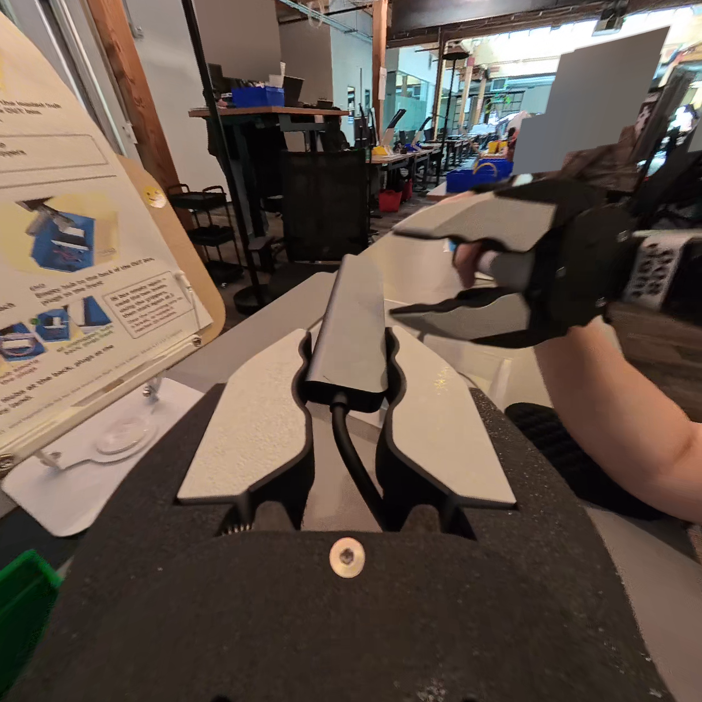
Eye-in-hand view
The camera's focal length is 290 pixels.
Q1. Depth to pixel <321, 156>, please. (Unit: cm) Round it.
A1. roughly 150 centimeters

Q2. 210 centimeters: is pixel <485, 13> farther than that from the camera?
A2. yes

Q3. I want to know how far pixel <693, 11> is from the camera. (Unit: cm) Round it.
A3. roughly 400 centimeters

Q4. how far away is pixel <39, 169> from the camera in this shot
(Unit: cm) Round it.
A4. roughly 27 centimeters

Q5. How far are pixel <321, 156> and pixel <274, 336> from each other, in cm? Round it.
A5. roughly 129 centimeters

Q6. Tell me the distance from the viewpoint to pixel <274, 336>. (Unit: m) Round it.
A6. roughly 0.63 meters

